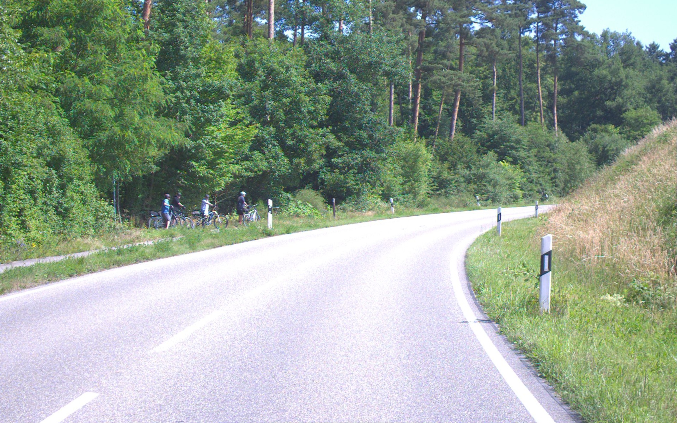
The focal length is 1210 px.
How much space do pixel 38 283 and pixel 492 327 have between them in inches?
293

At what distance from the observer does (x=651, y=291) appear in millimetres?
15346

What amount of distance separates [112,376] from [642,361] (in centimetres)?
449

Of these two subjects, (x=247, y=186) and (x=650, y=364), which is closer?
(x=650, y=364)

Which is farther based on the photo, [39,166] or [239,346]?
[39,166]

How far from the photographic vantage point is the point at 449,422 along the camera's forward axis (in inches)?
314

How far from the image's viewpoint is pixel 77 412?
8.13 meters

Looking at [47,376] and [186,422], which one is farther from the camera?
[47,376]

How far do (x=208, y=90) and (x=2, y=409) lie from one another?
50160mm

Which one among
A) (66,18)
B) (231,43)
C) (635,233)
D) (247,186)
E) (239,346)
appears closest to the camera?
(239,346)

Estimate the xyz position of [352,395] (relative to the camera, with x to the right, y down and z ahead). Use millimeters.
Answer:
(116, 1378, 8895)

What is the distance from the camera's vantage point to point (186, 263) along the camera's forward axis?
23751mm

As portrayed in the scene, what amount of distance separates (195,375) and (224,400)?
3.72 ft

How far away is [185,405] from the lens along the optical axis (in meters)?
8.55

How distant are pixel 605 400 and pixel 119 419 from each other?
3.25 metres

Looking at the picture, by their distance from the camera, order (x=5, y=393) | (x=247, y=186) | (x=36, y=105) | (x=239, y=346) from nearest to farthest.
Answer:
(x=5, y=393)
(x=239, y=346)
(x=36, y=105)
(x=247, y=186)

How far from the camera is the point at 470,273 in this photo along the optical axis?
22.1 m

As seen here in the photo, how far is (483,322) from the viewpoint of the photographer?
555 inches

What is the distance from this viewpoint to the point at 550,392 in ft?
30.4

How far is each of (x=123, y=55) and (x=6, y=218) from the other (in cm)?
1412

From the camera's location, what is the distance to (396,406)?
28.0ft

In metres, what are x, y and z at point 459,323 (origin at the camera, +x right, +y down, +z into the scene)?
(1.43, 1.33, 13.99)

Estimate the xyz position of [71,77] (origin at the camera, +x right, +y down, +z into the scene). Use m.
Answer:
(-9.09, -4.44, 41.51)
